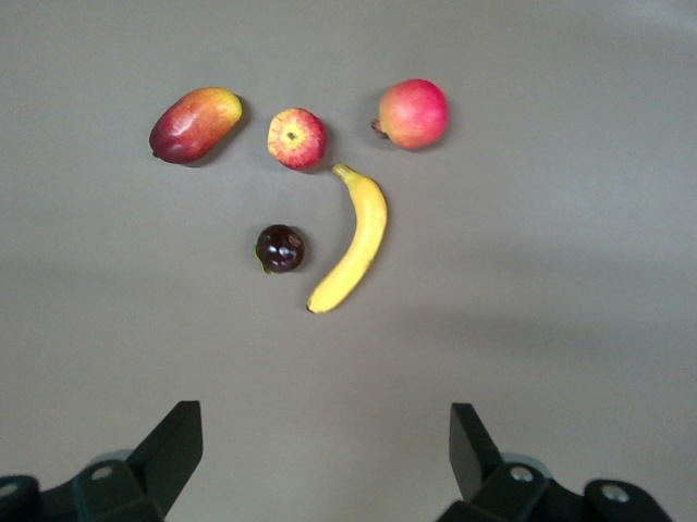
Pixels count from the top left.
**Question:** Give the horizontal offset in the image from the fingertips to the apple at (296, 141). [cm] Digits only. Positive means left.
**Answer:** 5

